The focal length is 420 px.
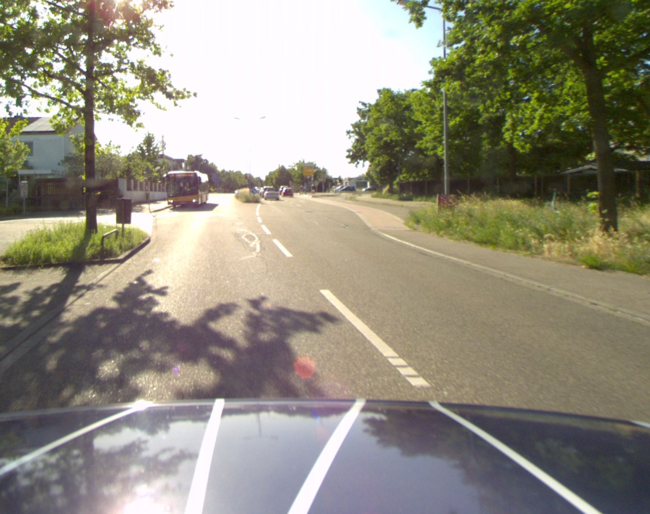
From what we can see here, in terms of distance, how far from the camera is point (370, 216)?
26438 millimetres

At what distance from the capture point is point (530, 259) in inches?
428

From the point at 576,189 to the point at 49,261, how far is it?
28149 mm

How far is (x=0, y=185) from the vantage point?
2488 cm

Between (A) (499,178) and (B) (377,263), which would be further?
(A) (499,178)

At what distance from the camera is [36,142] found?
1113 inches

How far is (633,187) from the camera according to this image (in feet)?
80.2

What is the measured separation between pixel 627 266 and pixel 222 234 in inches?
417

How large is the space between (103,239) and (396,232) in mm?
11584

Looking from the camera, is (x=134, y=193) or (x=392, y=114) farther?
(x=392, y=114)

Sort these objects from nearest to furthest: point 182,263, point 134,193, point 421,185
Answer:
point 182,263
point 134,193
point 421,185

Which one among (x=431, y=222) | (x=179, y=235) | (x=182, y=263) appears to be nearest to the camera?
(x=182, y=263)

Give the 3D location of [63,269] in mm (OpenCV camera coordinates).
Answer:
(-5137, 328, 7399)

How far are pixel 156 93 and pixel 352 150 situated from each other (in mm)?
43982

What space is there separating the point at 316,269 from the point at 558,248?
18.2 ft

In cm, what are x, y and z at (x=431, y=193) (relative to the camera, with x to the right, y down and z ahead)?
(1027, -673, 4639)

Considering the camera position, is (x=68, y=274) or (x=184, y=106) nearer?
(x=68, y=274)

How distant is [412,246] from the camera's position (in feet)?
43.6

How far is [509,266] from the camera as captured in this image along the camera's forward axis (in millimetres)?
10297

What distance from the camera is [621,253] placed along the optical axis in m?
9.39

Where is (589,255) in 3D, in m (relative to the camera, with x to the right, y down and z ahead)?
(5.05, -0.14, 10.05)

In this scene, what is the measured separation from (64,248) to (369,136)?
4554cm

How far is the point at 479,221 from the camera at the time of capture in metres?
14.4
